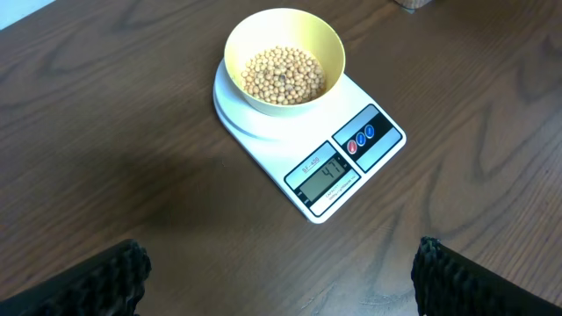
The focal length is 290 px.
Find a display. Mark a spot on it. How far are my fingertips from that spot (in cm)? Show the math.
Where the fingertips would meet: at (280, 259), depth ≈ 9.5 cm
Display: at (328, 174), depth ≈ 30.5 cm
Ahead = object depth - fingertip depth = 30.5 - 9.5 = 21.0 cm
Right of the fingertips ≈ 4.9 cm
Down from the fingertips ≈ -1.7 cm
Distance = √(ahead² + right² + down²) = √(21.0² + 4.9² + (-1.7)²) = 21.6 cm
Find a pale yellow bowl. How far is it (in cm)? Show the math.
Pixel: (287, 27)
Opposite edges: (226, 62), (344, 62)
Apparent size = 344 - 226 = 118 px
Actual size ≈ 11.7 cm
Depth = focal length × actual size / apparent size = 290 × 11.7 / 118 = 28.8 cm
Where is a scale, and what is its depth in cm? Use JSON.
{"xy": [320, 150], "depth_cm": 31.0}
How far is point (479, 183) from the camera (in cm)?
32.6
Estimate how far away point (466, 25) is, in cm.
41.1
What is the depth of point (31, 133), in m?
0.33
